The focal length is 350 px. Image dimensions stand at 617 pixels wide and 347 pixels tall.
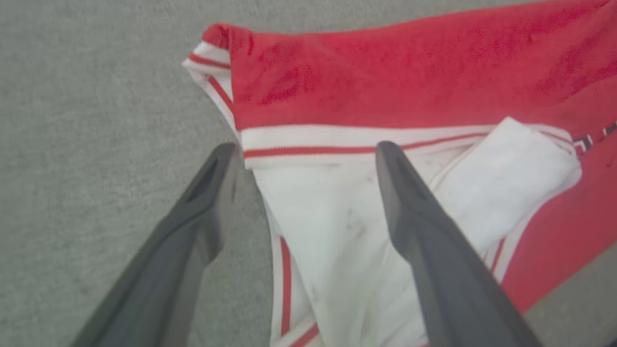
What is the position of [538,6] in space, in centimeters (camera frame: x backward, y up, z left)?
(-22.9, 11.8, -16.4)

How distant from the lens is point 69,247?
157 millimetres

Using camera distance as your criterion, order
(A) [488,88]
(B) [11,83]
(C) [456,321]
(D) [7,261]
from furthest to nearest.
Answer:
(A) [488,88] > (B) [11,83] > (D) [7,261] > (C) [456,321]

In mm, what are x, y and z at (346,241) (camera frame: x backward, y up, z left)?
(-166, -31, -17)

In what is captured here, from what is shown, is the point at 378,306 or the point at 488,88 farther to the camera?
the point at 488,88

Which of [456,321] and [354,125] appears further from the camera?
[354,125]

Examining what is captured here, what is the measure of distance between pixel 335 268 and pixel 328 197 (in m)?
0.032

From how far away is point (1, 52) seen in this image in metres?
0.184

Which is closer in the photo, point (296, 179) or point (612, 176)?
point (296, 179)

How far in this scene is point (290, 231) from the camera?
16.7 cm

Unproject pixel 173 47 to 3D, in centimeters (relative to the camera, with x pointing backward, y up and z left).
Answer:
(-19.5, 7.2, 7.7)

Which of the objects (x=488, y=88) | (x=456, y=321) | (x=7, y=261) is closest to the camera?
(x=456, y=321)

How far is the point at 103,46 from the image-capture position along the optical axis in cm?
19.1

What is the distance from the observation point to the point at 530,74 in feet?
0.698

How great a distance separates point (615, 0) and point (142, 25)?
335 millimetres

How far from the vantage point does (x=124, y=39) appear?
0.635 feet

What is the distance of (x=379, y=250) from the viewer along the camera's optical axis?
0.162 m

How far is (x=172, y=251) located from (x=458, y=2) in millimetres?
244

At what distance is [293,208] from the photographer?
171 mm

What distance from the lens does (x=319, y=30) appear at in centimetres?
20.8

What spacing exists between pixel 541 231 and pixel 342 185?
0.108m

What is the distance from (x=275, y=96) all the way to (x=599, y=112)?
0.202m

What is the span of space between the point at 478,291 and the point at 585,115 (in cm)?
20.9
